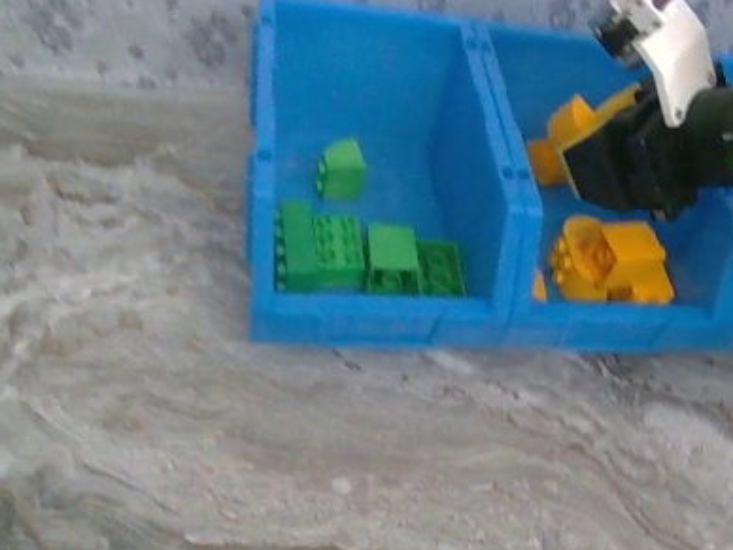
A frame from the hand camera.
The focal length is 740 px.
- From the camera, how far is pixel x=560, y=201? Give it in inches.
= 23.7
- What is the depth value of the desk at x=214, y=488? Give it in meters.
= 0.407
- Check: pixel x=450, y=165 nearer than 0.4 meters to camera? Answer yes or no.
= no
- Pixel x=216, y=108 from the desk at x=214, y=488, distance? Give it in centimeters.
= 33.0
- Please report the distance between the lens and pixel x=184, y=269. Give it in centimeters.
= 50.5
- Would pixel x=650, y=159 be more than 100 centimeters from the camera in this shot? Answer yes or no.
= no
